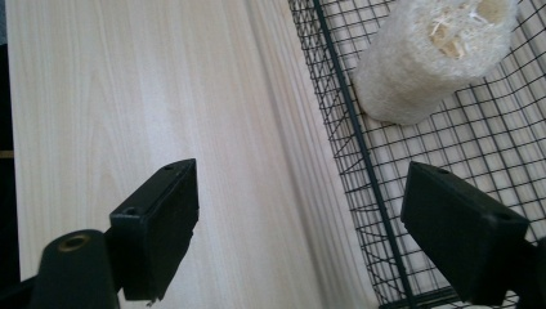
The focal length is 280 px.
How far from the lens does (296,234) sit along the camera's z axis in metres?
0.201

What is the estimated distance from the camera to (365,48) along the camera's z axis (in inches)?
8.97

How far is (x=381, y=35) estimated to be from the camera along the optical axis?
0.164m

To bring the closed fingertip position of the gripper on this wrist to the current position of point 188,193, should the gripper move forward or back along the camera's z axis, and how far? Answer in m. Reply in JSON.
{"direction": "back", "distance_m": 0.024}

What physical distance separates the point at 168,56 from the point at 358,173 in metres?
0.182

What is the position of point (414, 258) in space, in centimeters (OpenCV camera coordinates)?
(9.8, 7.2, 19.4)

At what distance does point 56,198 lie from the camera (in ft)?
0.699

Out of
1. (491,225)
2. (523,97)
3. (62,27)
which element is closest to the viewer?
(491,225)

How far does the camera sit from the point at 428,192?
0.084 metres

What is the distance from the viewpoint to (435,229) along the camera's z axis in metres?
0.081

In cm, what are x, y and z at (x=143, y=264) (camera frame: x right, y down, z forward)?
(-3.0, 2.6, 6.6)

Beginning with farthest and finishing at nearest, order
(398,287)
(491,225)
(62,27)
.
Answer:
(62,27) → (398,287) → (491,225)

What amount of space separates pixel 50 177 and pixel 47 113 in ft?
0.176

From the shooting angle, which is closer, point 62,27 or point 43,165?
point 43,165

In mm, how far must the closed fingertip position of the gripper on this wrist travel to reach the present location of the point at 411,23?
97

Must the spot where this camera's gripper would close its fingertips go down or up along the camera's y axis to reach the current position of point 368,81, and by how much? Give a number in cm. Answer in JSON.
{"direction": "up", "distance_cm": 5.5}

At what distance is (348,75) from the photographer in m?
0.223

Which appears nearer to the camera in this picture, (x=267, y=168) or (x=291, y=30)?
(x=267, y=168)

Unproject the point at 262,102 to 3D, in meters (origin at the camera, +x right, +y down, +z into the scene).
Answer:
(-0.008, -0.041, 0.223)

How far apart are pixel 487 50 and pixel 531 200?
0.128 metres

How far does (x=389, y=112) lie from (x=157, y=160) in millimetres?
175

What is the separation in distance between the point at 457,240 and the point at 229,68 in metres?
0.201

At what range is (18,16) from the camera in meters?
0.249

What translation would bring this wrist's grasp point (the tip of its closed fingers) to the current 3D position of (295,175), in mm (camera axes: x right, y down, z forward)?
(8, 10, 97)

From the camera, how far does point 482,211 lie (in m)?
0.065

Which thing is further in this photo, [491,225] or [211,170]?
[211,170]

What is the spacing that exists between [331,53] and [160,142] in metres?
0.147
